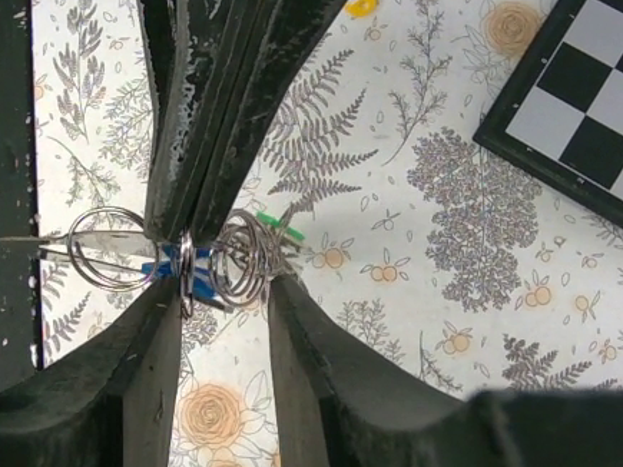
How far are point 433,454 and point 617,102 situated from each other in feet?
1.383

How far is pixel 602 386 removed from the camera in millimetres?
410

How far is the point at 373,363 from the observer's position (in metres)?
0.095

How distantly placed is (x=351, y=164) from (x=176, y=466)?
0.740 ft

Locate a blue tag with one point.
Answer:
(156, 270)

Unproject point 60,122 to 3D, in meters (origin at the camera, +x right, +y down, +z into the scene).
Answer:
(-0.175, -0.077, 0.411)

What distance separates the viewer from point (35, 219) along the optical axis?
403mm

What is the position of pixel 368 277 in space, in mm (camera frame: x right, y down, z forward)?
(35, 28, 410)

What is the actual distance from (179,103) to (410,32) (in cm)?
34.9

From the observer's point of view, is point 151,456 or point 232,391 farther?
point 232,391

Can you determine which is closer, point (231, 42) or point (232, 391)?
point (231, 42)

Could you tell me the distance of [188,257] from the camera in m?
0.133

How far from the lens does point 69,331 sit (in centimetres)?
39.4

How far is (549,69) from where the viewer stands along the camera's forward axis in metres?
0.411

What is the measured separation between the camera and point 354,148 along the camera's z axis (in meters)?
0.420

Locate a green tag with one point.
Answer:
(275, 224)

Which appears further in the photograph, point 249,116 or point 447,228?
point 447,228

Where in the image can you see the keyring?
[242, 264]

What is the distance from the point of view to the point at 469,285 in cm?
41.3

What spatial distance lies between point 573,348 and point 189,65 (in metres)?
0.367
